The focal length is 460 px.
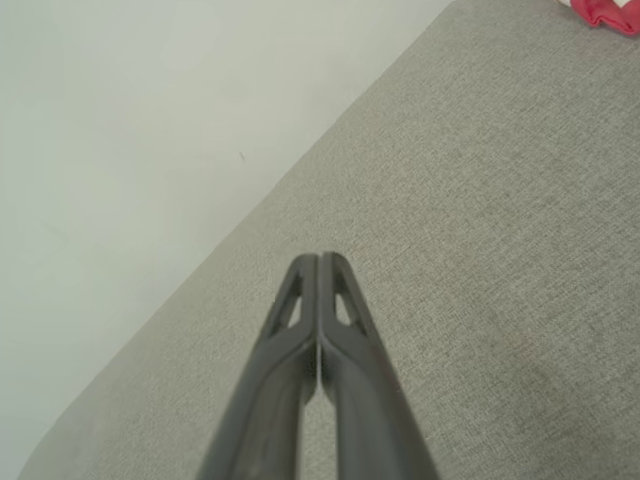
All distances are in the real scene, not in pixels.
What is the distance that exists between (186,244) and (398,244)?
51.5 cm

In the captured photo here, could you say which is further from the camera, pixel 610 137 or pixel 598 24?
pixel 598 24

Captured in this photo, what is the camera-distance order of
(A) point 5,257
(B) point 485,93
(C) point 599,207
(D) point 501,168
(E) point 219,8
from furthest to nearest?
(A) point 5,257 → (E) point 219,8 → (B) point 485,93 → (D) point 501,168 → (C) point 599,207

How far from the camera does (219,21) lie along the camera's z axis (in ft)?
1.808

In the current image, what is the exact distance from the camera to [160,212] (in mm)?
684

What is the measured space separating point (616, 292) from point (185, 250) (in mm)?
644

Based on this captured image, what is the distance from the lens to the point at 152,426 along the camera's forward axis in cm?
37.9

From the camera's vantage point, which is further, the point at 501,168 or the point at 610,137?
the point at 501,168

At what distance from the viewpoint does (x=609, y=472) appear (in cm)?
14.0

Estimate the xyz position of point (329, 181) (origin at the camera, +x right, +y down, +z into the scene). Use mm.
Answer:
(8, -50, 395)

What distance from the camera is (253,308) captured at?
356mm

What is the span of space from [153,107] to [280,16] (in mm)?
201

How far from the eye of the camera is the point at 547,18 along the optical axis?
0.283 meters

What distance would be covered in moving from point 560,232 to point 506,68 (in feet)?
0.470

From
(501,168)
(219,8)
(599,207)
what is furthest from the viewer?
(219,8)

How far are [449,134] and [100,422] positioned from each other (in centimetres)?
44.3

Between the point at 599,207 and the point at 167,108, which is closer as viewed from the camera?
the point at 599,207

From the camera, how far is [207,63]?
1.889 ft

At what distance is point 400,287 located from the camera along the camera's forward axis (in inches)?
9.65

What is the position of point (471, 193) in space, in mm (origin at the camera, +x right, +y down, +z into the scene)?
(80, -25, 244)

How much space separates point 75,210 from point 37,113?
144 millimetres

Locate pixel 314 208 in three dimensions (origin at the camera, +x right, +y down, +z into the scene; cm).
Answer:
(-0.4, -2.6, 38.5)

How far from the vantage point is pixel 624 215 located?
175 mm
